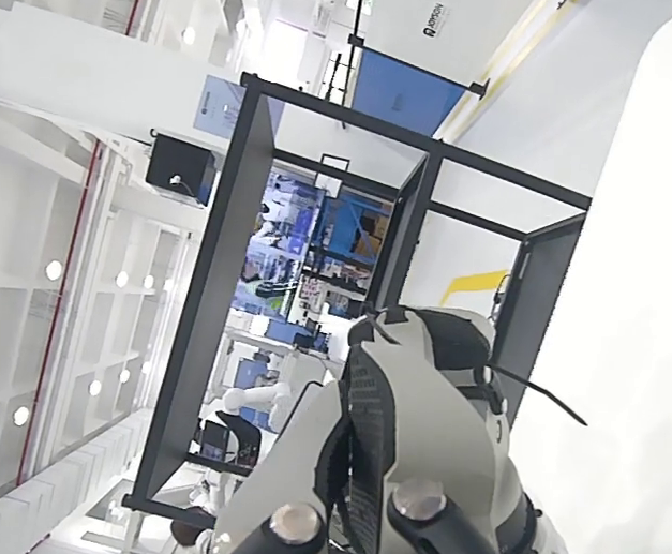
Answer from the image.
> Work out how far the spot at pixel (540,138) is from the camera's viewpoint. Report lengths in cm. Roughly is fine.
About 271 cm.
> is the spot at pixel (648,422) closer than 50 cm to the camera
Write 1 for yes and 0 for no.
1
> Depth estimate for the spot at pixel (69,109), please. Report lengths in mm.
Approximately 2532 mm.
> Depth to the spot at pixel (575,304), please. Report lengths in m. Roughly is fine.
0.55 m, roughly.
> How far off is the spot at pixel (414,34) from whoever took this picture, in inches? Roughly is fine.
Roughly 155 in.
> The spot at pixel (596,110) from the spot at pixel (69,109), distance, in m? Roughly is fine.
2.34 m
